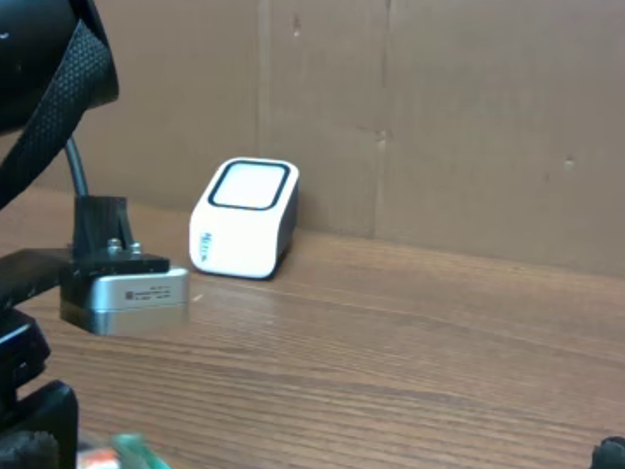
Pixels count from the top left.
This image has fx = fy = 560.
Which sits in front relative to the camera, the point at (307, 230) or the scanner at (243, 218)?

The scanner at (243, 218) is closer.

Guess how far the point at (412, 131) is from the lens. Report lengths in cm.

Roughly 60.6 centimeters.

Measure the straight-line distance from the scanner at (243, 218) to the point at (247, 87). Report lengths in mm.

About 189 millimeters, straight-line.

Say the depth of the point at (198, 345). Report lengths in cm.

The point at (198, 345) sits about 45.4 centimeters away.

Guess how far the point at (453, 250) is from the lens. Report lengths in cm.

Depth: 63.7 centimeters.

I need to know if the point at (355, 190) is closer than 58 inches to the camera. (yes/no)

yes

